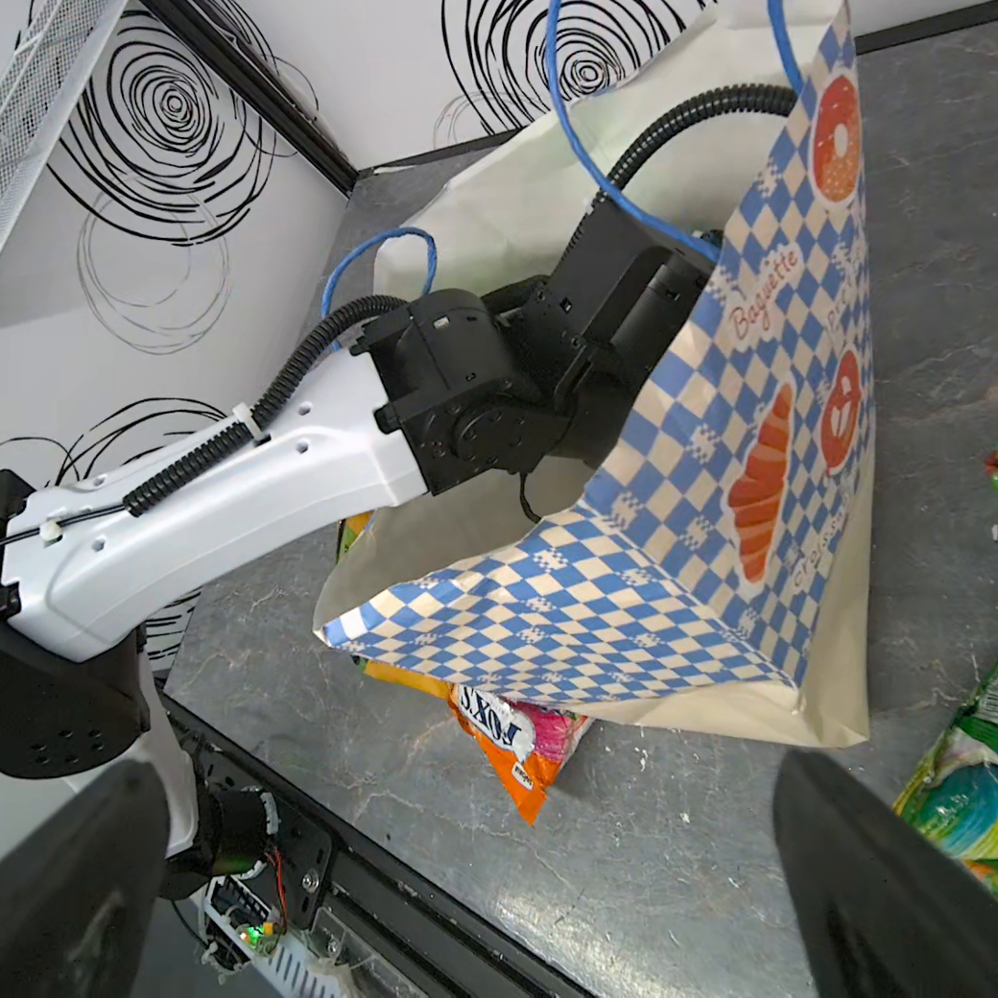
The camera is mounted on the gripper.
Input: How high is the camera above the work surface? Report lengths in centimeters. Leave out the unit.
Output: 48.1
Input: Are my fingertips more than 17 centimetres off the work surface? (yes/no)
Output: yes
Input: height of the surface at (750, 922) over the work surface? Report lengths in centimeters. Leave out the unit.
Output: 0.0
